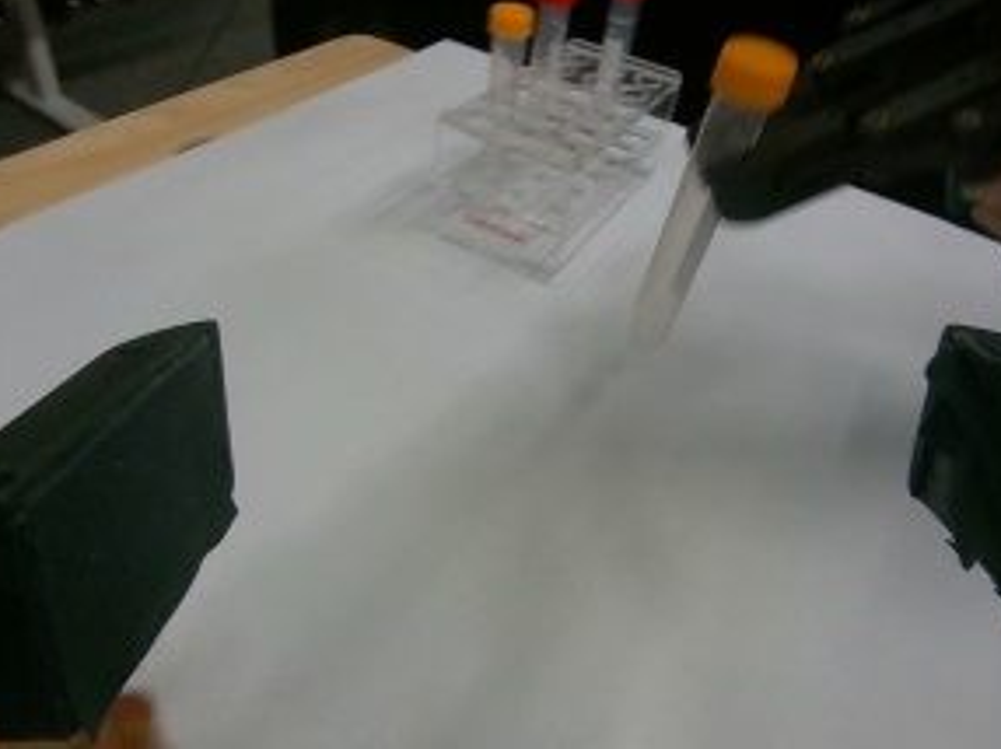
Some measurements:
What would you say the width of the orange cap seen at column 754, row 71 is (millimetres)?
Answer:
20 millimetres
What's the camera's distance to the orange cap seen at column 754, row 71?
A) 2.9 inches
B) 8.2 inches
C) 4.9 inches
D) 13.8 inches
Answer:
B
